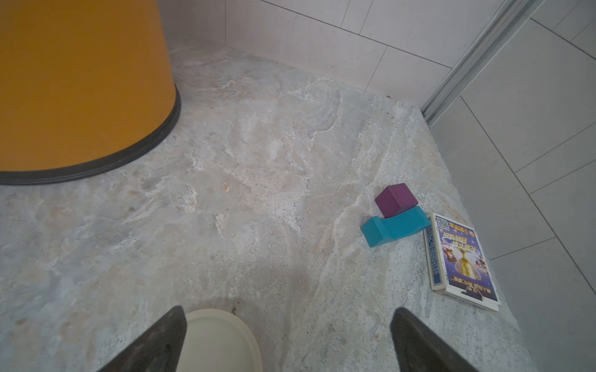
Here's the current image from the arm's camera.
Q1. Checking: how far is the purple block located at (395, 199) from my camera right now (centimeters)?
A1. 25.3

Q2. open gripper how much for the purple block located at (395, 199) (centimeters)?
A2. 4.3

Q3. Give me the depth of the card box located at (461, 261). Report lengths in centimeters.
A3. 24.0

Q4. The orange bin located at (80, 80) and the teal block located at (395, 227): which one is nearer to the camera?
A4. orange bin

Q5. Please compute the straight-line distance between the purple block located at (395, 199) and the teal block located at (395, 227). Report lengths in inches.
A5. 1.2

